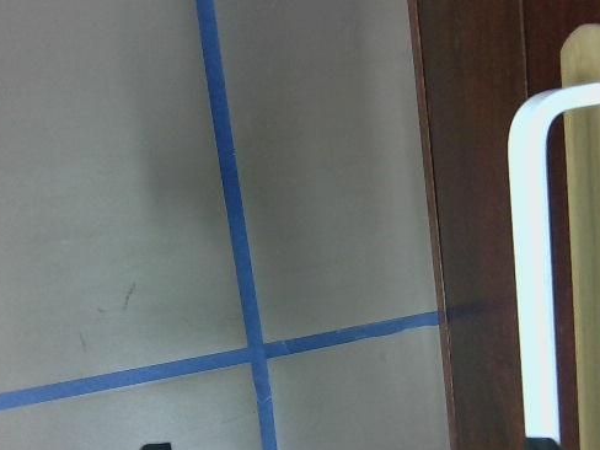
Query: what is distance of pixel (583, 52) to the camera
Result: 0.204 m.
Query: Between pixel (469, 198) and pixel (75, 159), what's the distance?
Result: 0.219 m.
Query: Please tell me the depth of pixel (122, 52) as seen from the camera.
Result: 0.319 m.
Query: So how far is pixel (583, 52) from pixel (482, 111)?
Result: 0.084 m.
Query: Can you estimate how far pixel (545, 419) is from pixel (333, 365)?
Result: 0.170 m.
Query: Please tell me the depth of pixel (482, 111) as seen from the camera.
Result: 0.287 m.
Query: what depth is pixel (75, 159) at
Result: 0.320 m.
